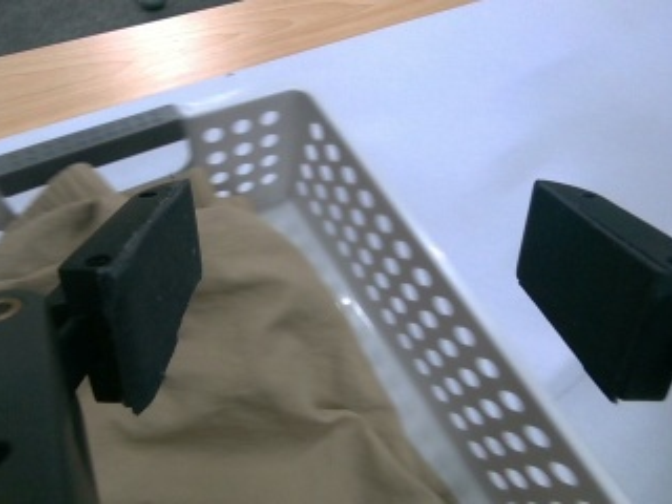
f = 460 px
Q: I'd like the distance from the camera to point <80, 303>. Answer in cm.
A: That's 7.1 cm.
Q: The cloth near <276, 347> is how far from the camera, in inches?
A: Roughly 6.8 in from the viewpoint.
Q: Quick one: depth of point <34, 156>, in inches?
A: I'd say 7.3 in.
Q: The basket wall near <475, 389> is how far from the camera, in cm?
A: That's 19.4 cm.
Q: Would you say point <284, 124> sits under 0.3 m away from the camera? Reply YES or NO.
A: YES
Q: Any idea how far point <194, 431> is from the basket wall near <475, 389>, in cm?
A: Best guess: 11.6 cm.
